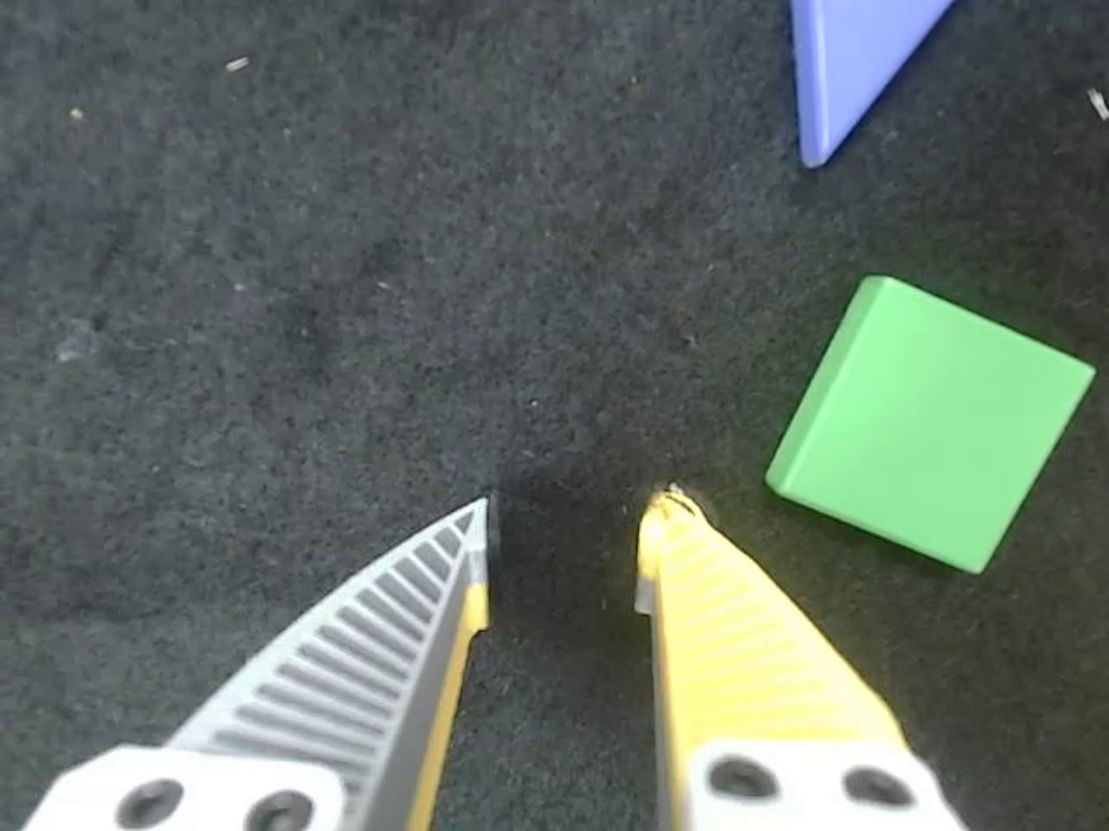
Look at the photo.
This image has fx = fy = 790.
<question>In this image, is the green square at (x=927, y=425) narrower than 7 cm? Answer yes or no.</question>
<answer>yes</answer>
